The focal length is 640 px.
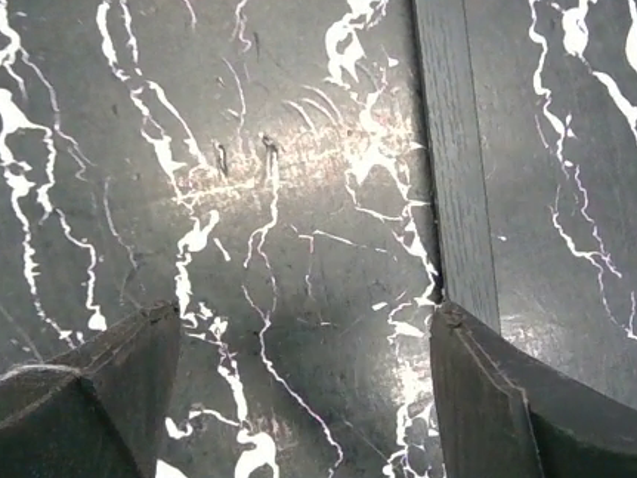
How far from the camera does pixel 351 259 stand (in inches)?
11.31

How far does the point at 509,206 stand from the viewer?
11.36 inches

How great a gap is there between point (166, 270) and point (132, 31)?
0.106 metres

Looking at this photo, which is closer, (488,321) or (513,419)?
(513,419)

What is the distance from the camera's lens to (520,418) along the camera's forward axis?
0.081m

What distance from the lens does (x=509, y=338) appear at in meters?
0.289

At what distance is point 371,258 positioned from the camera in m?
0.287

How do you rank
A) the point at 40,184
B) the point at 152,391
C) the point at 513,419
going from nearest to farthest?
the point at 513,419 < the point at 152,391 < the point at 40,184

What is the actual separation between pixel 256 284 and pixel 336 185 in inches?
2.23

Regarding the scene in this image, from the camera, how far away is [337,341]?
287 millimetres

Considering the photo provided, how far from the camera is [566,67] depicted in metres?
0.289

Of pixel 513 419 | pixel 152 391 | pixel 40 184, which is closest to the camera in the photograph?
pixel 513 419

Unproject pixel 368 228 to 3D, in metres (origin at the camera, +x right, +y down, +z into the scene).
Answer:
(0.023, -0.005, 0.287)

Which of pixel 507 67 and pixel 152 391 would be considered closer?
pixel 152 391

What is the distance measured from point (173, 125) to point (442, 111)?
120mm

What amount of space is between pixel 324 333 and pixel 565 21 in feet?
0.588

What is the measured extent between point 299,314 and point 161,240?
0.227ft

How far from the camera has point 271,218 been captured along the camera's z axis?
0.287 metres

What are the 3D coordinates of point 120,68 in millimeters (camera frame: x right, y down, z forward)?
(-87, -75, 285)

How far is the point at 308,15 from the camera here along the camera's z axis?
287 mm

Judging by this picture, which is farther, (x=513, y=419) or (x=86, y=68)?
(x=86, y=68)

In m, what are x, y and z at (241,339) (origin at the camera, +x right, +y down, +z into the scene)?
(-0.034, 0.045, 0.286)

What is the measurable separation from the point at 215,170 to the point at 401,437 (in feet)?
0.477
